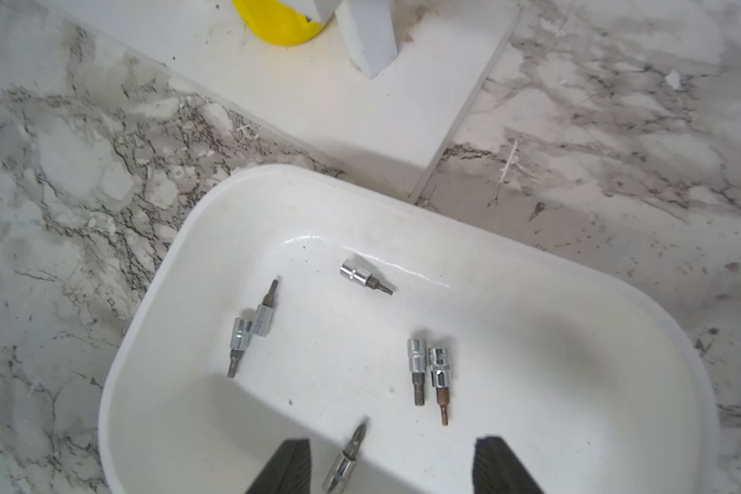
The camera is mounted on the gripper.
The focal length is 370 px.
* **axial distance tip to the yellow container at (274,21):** 21.1 cm
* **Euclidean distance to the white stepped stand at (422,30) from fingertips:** 25.1 cm
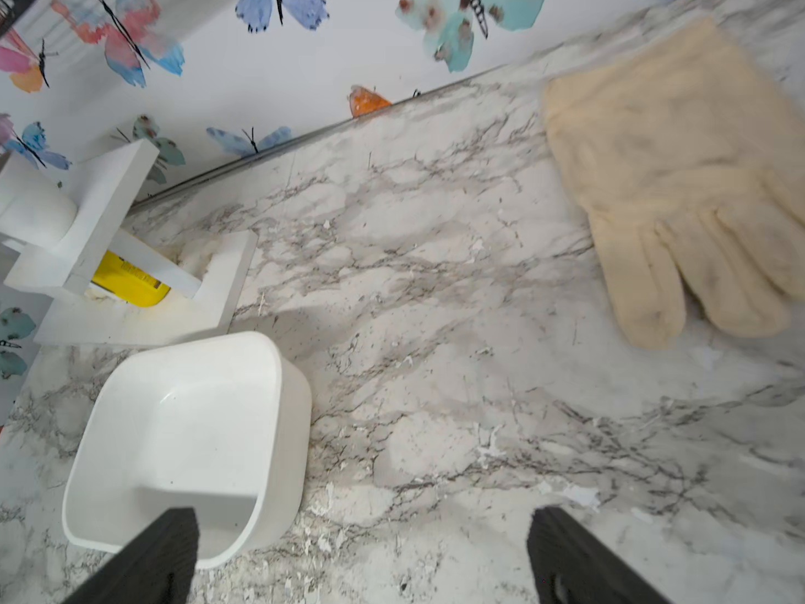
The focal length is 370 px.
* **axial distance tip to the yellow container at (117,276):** 34.6 cm
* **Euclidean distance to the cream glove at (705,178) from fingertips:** 30.5 cm
